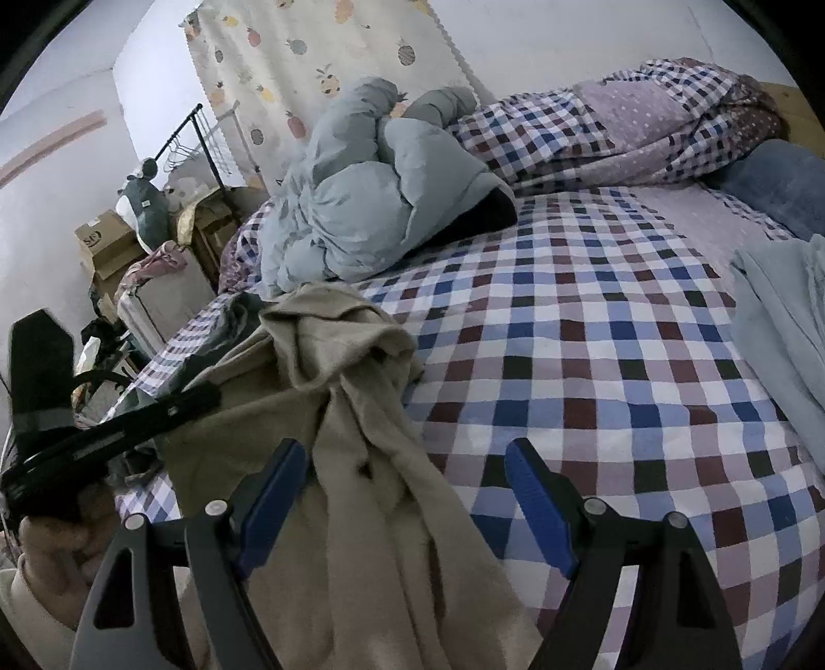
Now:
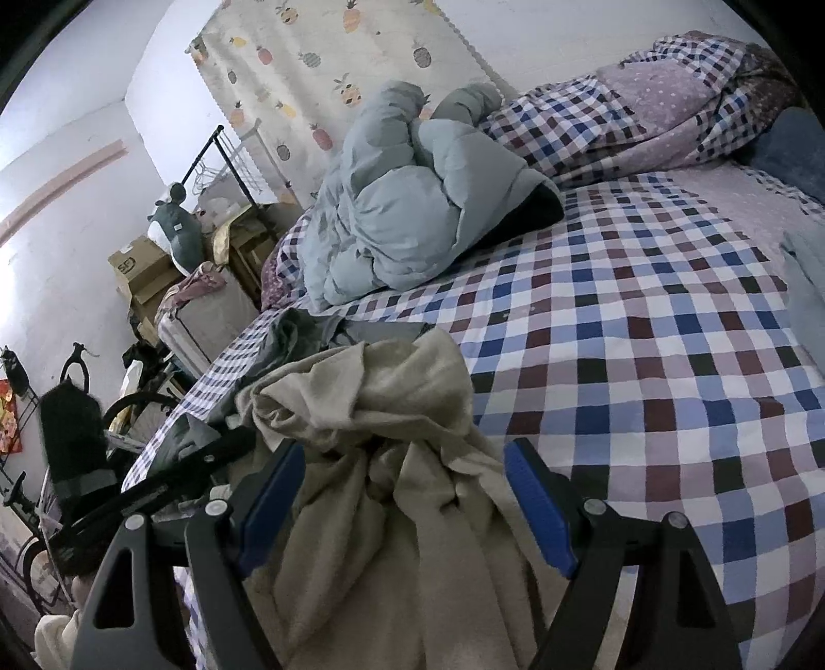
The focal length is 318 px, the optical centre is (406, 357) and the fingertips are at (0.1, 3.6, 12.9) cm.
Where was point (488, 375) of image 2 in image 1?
[419, 367]
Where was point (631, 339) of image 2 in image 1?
[562, 340]
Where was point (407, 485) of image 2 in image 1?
[323, 456]
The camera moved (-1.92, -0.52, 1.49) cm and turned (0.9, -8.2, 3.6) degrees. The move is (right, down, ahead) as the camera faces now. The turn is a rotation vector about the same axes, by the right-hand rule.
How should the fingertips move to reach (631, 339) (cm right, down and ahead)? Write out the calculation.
Same point in image 1: (562, 340)
Lens distortion: too large to triangulate
Depth by eye ≈ 21.2 cm
Right of the camera ≈ 18.5 cm
Down from the camera ≈ -1.5 cm
Offset = (right, down, depth) − fingertips = (18.5, -1.5, 21.2) − (0.1, 3.6, 12.9) = (18.4, -5.1, 8.3) cm
Would the fingertips close on that exact spot? no
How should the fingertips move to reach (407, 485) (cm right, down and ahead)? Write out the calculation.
Same point in image 1: (323, 456)
Lens distortion: too large to triangulate
Depth by eye ≈ 15.6 cm
Right of the camera ≈ 0.0 cm
Down from the camera ≈ 6.6 cm
Offset = (right, down, depth) − fingertips = (0.0, 6.6, 15.6) − (0.1, 3.6, 12.9) = (-0.1, 3.0, 2.7) cm
Would the fingertips close on that exact spot? no
